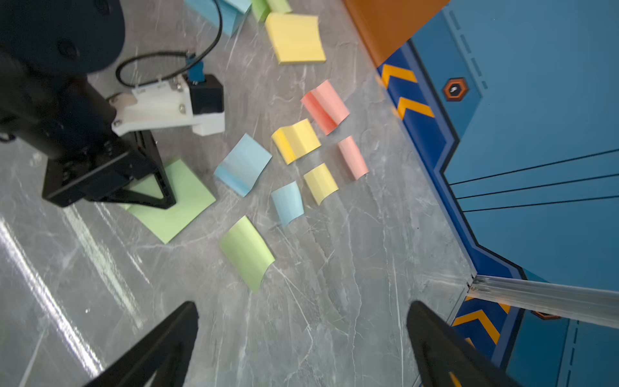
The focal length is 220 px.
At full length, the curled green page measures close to 78 millimetres.
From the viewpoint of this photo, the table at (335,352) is 343 millimetres away.
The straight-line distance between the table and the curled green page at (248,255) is 204 millimetres.
